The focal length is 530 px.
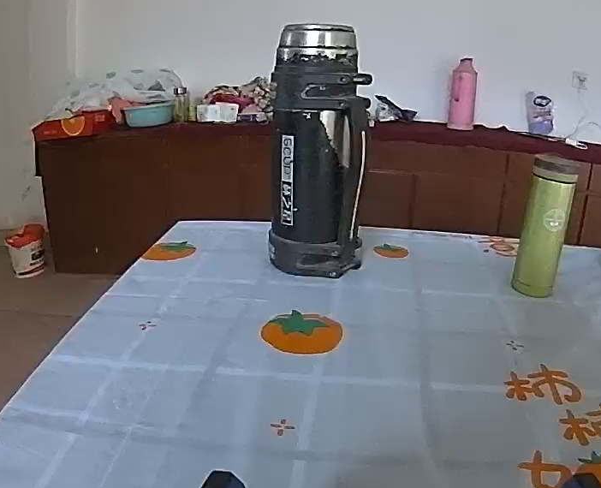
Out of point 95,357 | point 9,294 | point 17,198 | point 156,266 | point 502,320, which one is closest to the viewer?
point 95,357

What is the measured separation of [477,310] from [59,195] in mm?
2567

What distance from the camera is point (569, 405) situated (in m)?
0.427

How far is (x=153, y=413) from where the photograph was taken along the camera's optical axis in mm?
439

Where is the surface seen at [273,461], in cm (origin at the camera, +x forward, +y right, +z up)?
(38.0, -2.4, -16.5)

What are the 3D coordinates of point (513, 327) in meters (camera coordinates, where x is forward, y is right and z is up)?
(0.568, 0.245, -0.093)

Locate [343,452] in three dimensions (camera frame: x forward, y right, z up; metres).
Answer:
(0.388, 0.031, -0.162)

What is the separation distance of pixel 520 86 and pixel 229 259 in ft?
7.260

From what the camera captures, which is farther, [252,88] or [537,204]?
[252,88]

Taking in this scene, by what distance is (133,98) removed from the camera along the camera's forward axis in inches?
103.34

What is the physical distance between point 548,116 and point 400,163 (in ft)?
2.784

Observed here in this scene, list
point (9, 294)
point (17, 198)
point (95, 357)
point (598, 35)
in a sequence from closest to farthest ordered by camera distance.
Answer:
1. point (95, 357)
2. point (598, 35)
3. point (9, 294)
4. point (17, 198)

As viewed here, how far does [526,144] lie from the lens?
2.293 meters

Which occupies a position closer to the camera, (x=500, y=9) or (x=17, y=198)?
(x=500, y=9)

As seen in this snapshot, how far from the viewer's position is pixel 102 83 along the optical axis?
104.01 inches

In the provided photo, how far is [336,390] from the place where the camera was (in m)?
0.466

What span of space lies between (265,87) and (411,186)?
3.097 feet

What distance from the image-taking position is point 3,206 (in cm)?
320.1

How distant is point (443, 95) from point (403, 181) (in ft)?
1.862

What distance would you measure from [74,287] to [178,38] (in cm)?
142.7

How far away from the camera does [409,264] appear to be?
742 millimetres

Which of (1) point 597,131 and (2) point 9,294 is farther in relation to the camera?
(2) point 9,294

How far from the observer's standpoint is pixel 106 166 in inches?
99.72
